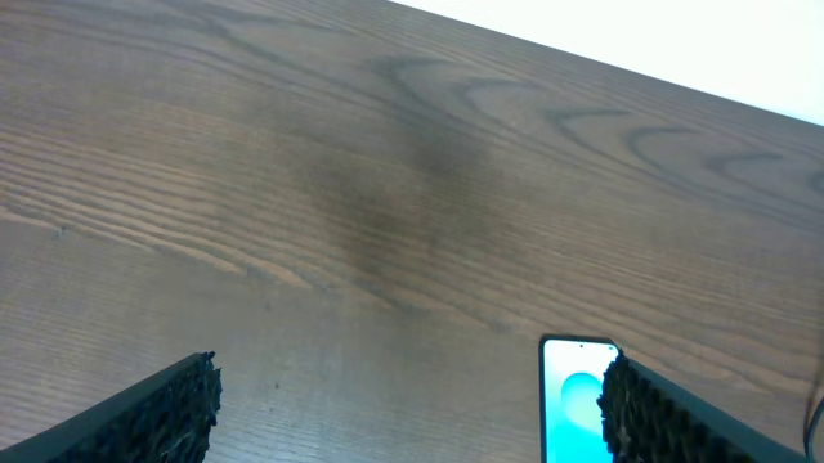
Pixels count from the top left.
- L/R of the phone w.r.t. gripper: right
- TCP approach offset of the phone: 0.218 m
